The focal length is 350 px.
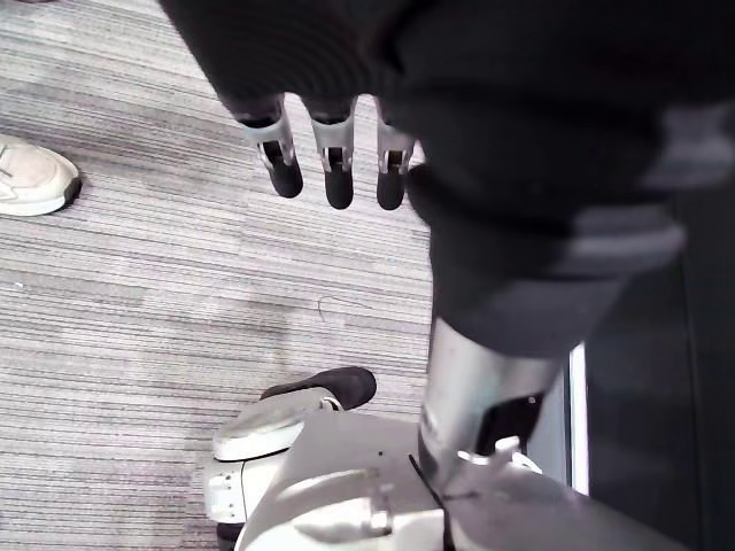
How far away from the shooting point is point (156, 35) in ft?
1.982

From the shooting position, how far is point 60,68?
55.4cm

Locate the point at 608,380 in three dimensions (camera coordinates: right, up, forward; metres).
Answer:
(0.360, -0.149, 0.545)

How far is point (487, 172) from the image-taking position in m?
0.056

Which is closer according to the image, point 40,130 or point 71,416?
point 71,416

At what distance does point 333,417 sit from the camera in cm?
24.1

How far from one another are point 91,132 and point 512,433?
28.57 inches

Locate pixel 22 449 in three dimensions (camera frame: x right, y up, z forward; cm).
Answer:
(-46.3, -21.4, 44.4)

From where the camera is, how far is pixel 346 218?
62.8 centimetres

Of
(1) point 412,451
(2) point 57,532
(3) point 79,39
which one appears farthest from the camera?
(3) point 79,39

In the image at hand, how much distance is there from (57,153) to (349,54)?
690mm

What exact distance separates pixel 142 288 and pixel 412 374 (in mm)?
445

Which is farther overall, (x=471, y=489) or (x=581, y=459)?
(x=581, y=459)

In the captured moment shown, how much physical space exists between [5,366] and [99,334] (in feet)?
0.378

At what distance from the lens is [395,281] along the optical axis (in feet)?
2.051

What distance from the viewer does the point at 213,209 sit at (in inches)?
22.52

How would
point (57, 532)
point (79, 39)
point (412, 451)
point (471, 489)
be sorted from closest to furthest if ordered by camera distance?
1. point (471, 489)
2. point (412, 451)
3. point (57, 532)
4. point (79, 39)

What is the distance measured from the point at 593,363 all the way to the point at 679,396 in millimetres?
183

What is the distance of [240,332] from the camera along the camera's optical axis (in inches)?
21.40

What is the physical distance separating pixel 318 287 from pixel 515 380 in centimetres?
53.0

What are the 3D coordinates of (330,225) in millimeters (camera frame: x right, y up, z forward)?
(-85, 107, 618)

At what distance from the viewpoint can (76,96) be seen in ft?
1.812

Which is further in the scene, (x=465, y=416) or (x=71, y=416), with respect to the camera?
(x=71, y=416)
